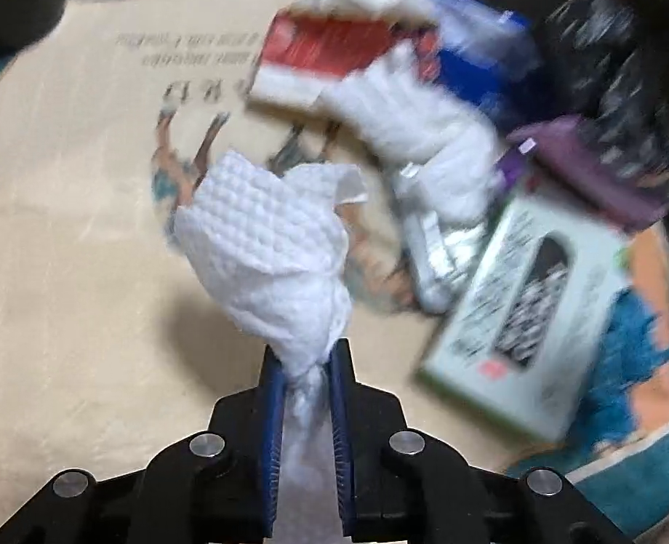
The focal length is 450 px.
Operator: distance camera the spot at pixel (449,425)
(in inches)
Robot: 7.1 inches, roughly.
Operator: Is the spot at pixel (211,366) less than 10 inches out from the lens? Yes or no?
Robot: Yes
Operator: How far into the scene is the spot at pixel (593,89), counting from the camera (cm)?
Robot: 20.8 centimeters from the camera.
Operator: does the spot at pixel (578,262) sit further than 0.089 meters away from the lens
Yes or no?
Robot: Yes
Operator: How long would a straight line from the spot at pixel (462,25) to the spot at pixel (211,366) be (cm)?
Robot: They're about 22.0 centimeters apart.
